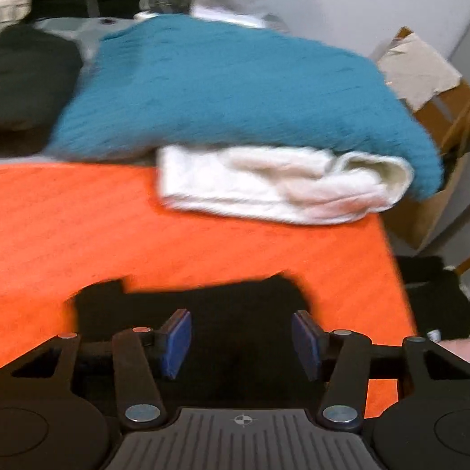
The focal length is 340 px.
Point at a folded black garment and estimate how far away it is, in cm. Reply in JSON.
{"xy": [19, 89], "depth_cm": 30.1}
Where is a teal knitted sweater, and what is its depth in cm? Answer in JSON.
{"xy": [230, 89], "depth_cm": 32.6}
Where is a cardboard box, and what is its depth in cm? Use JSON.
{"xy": [440, 102], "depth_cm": 76.3}
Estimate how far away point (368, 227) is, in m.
0.412
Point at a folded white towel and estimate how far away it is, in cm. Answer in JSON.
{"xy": [284, 183], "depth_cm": 35.1}
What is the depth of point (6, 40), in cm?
32.0
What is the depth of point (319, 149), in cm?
33.7
